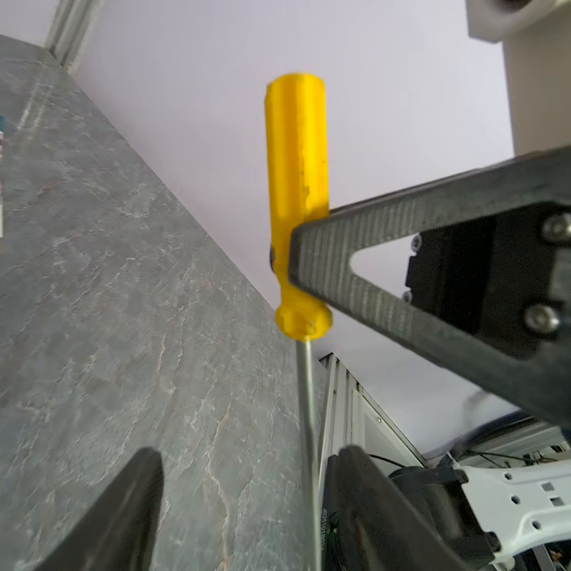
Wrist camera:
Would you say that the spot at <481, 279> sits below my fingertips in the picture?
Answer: no
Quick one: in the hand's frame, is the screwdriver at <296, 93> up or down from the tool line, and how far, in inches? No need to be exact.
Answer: up: 4
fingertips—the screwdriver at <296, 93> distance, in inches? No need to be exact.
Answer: 4
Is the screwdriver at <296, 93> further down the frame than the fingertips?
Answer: no
